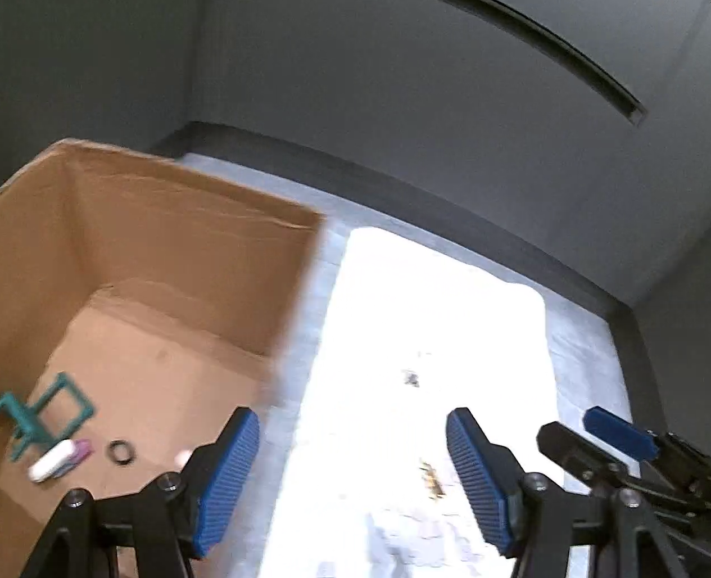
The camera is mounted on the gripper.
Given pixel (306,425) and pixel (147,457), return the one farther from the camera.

pixel (306,425)

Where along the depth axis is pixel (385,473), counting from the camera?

~13.1 in

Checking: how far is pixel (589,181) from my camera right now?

~18.3 in

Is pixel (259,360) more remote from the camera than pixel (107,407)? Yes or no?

yes

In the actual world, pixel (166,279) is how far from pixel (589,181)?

~25.1 in

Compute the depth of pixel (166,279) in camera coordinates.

~12.7 in

